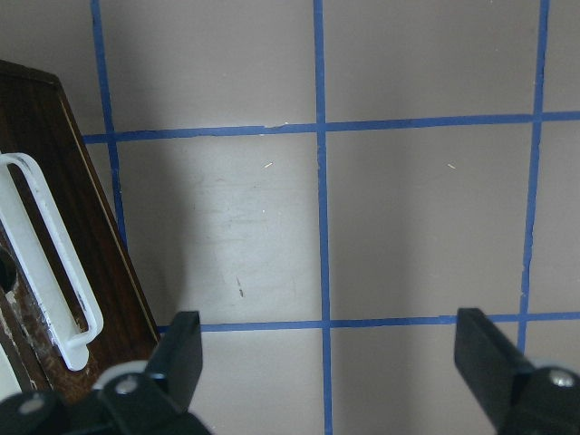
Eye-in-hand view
What's the depth to the surface at (499, 369) (inches)?
Answer:
4.4 inches
distance from camera to the surface at (275, 282) (inches)?
Answer:
19.7 inches
Looking at this photo, would you say the surface at (11, 227) is nearer to the camera than the surface at (210, 354)?
Answer:
yes
What distance separates the surface at (275, 282) from the surface at (11, 227) (inches)?
Answer:
10.7 inches
I need the actual distance from the surface at (210, 354) to the surface at (156, 41), not the on-screen one. Measure in inches.
Answer:
14.4 inches
